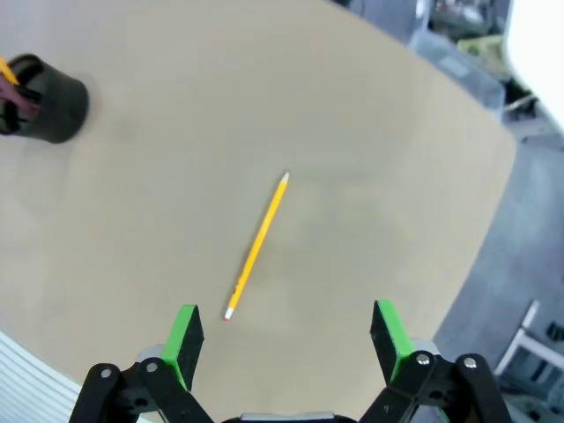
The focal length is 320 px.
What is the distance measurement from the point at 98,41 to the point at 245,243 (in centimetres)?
30.7

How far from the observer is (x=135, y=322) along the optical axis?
0.343 metres

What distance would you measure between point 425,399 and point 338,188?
0.275 meters

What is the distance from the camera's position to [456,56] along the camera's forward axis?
114.1 centimetres

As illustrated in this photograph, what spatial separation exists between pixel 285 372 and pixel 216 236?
192 mm

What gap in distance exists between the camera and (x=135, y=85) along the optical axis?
31.3cm

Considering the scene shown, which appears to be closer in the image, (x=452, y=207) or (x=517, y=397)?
(x=452, y=207)

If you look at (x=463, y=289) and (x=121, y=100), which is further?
(x=463, y=289)

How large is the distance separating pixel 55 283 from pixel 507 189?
6.295ft

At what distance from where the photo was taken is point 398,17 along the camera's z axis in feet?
4.047

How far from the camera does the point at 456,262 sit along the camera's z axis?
1.253ft

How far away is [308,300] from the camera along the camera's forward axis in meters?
0.364

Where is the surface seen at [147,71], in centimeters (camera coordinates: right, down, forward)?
(-15.2, -16.7, 31.3)

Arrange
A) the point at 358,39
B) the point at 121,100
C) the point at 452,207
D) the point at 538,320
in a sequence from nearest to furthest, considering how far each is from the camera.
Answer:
the point at 121,100 → the point at 358,39 → the point at 452,207 → the point at 538,320

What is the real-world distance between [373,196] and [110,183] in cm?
30.0

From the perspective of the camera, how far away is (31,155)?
30.3cm

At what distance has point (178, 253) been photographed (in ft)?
1.116

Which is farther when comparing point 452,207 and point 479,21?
point 479,21

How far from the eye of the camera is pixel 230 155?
33.6 centimetres

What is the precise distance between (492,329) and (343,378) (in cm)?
174.6

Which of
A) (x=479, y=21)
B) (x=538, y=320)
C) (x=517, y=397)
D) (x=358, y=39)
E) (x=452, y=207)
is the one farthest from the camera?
(x=538, y=320)

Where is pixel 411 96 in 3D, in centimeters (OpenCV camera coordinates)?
(15.9, -15.1, 35.1)

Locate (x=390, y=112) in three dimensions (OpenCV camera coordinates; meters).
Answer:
(0.129, -0.127, 0.350)
